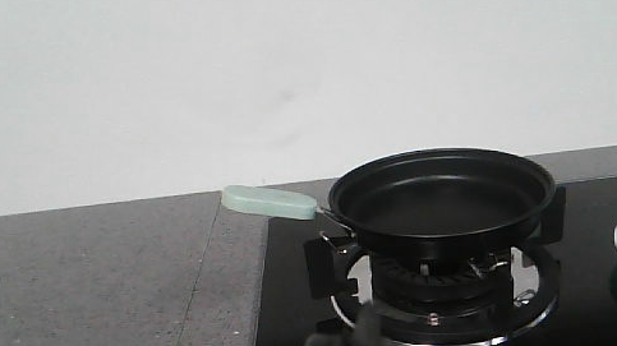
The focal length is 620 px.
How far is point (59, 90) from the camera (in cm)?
68.0
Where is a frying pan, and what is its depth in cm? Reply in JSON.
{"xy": [445, 203], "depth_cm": 50.7}
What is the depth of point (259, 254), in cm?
59.5
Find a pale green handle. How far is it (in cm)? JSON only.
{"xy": [248, 199], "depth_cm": 41.4}
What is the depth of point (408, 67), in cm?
69.8
